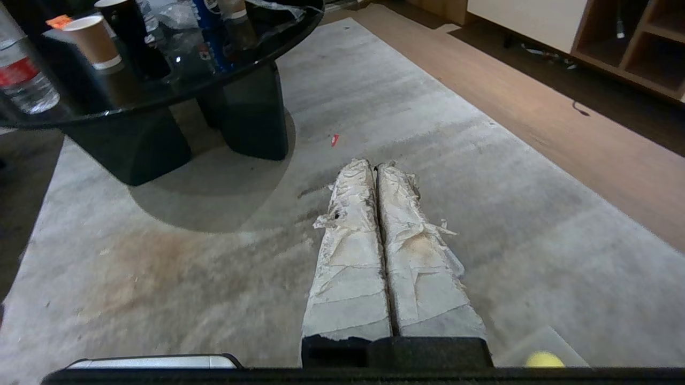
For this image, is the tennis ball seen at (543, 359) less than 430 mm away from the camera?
No.

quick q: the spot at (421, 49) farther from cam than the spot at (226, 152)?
Yes.

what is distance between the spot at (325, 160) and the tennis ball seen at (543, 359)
Approx. 798 mm.

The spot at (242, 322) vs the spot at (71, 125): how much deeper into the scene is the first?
Approx. 135 mm.

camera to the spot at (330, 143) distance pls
Approx. 1212 mm.

